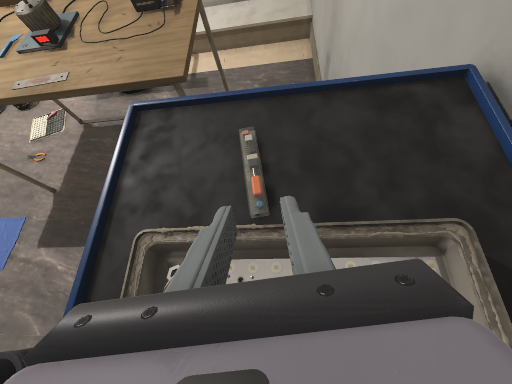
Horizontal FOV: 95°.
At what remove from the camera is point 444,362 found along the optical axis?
0.135ft

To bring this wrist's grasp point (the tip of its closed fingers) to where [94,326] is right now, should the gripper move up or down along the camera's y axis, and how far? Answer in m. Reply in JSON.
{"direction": "down", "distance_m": 0.020}

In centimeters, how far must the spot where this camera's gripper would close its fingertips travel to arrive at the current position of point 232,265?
6.5

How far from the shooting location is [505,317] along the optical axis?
0.525 ft

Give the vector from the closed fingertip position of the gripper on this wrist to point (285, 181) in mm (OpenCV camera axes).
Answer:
(32, -30, 83)

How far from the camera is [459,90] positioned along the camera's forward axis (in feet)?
0.94

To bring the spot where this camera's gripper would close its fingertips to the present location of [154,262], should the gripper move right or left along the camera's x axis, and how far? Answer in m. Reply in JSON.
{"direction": "left", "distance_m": 0.100}

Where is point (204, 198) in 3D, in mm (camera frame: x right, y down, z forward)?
(-60, 8, 273)

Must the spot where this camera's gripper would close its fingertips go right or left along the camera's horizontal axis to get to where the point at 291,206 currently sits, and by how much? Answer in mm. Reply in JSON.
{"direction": "right", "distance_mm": 22}

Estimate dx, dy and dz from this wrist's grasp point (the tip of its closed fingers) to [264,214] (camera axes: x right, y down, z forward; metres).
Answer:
(0.007, 0.006, 0.068)

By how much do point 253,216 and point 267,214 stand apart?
0.60 inches

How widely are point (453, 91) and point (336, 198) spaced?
0.674 ft

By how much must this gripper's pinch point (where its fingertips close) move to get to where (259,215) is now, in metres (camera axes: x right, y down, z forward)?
(0.002, 0.007, 0.068)

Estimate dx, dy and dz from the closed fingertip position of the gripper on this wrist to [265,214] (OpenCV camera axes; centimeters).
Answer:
(0.8, 0.6, 6.8)

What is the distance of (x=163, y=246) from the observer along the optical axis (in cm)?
22.8

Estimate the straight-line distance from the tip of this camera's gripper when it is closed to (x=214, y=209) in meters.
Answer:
0.09

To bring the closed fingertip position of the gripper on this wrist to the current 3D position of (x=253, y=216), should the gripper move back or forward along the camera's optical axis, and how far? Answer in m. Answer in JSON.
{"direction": "forward", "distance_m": 0.069}

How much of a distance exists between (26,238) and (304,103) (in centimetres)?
186.9

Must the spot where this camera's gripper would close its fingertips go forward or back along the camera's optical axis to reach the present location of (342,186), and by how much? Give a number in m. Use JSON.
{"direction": "forward", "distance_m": 0.071}

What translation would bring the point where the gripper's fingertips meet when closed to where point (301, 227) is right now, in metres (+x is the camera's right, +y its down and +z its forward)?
(0.022, 0.000, -0.061)
